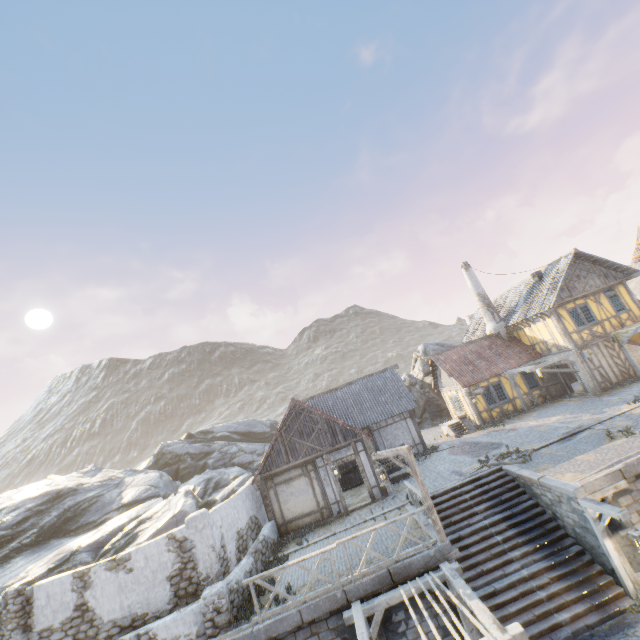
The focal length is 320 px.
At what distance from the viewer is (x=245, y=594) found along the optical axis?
36.1ft

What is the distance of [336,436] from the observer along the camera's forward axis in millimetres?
16203

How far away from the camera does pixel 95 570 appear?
35.1 feet

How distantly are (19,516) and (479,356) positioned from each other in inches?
1241

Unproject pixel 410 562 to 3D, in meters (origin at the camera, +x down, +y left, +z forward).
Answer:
(7.39, -2.76, 9.75)

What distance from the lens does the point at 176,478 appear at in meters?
30.2

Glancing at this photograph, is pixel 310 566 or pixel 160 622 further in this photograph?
pixel 310 566

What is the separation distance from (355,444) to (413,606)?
722 cm

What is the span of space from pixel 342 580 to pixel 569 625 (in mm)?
6732

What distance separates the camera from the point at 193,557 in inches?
425

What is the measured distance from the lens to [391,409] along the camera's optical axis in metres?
21.4

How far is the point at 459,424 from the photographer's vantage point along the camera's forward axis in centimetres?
2311

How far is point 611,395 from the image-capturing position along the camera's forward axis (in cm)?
1856

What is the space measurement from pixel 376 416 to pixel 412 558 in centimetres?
1150

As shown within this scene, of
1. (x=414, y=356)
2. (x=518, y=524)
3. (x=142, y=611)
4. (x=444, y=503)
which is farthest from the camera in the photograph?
(x=414, y=356)

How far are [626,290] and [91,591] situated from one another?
32.1 metres

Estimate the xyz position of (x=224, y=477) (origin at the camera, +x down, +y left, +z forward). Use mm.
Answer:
(12520, 7592, 25438)

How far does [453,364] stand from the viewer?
954 inches

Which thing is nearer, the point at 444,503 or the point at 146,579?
the point at 146,579

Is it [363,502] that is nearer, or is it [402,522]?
[402,522]

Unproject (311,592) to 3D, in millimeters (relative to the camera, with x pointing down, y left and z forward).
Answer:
(8203, 256, 9633)

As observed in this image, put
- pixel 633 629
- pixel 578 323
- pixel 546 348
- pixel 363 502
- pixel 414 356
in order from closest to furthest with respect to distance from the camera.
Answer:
pixel 633 629 → pixel 363 502 → pixel 578 323 → pixel 546 348 → pixel 414 356

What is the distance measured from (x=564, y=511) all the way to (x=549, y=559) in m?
1.66
